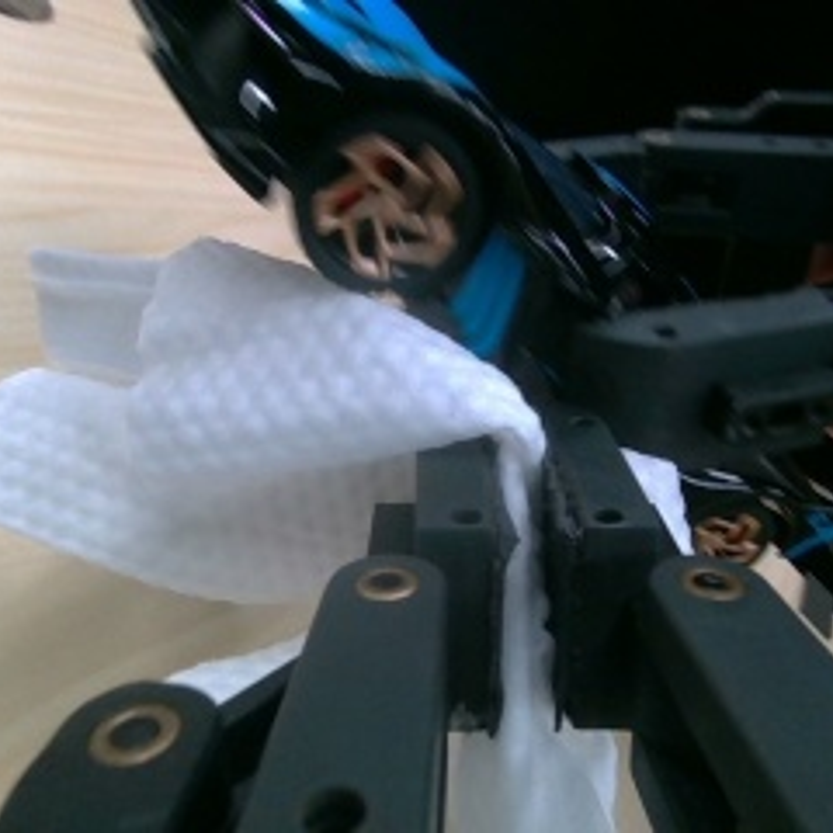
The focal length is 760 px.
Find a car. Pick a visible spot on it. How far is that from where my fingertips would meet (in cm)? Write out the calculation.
Where the fingertips would meet: at (498, 466), depth ≈ 11.4 cm
Car: at (327, 105), depth ≈ 8.3 cm
Forward = object depth - fingertip depth = 8.3 - 11.4 = -3.1 cm
Right of the fingertips ≈ -2.1 cm
Down from the fingertips ≈ -4.2 cm
Distance = sqrt(forward^2 + right^2 + down^2) = sqrt((-3.1)^2 + (-2.1)^2 + (-4.2)^2) = 5.6 cm
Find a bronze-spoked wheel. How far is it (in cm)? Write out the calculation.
Position in the image: (390, 196)
Opposite edges: (326, 142), (461, 277)
Span in the image = sqrt((461 - 326)^2 + (277 - 142)^2) = 191 px
Real span ≈ 2.3 cm
Distance from the camera = focal length * real span / span in the image = 760 * 2.3 / 191 = 9.2 cm
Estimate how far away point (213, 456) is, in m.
0.097
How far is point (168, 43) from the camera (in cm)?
8.2
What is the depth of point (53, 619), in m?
0.156
